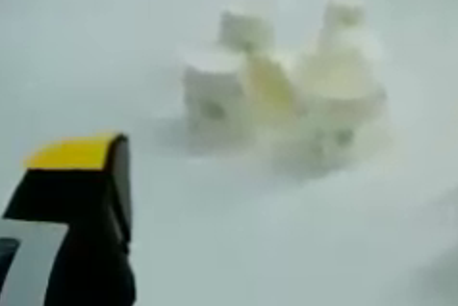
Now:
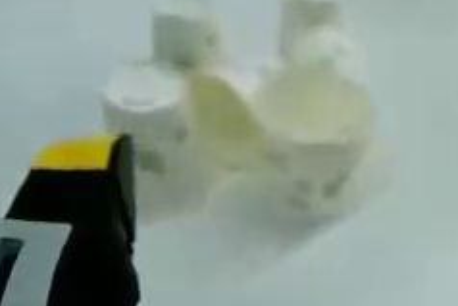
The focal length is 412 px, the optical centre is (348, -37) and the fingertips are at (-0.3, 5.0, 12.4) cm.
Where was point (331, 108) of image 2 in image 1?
[351, 83]
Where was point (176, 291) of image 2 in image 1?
[220, 204]
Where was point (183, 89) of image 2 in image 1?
[242, 63]
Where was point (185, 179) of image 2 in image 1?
[237, 127]
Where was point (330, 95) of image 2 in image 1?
[351, 73]
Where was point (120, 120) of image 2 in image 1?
[194, 79]
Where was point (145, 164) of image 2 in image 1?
[210, 112]
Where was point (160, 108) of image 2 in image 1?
[225, 73]
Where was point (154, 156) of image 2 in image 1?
[217, 107]
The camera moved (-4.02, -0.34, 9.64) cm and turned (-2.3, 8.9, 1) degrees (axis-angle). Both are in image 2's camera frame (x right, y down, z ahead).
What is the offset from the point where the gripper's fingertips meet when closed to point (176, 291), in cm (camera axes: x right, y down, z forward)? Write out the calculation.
In image 1: (220, 204)
Lens distortion: too large to triangulate
Estimated depth ≈ 15.5 cm
Right of the camera ≈ -9.4 cm
Down from the camera ≈ 17.8 cm
Offset = (right, down, depth) - fingertips = (-9.4, 17.8, 15.5) - (-0.3, 5.0, 12.4) = (-9.1, 12.8, 3.1) cm
If I closed now, would that point be between the fingertips? no
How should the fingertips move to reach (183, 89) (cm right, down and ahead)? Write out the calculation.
In image 1: (242, 63)
Lens distortion: too large to triangulate
Estimated depth ≈ 21.9 cm
Right of the camera ≈ -9.7 cm
Down from the camera ≈ 7.3 cm
Offset = (right, down, depth) - fingertips = (-9.7, 7.3, 21.9) - (-0.3, 5.0, 12.4) = (-9.4, 2.3, 9.5) cm
If I closed now, would that point be between the fingertips? no
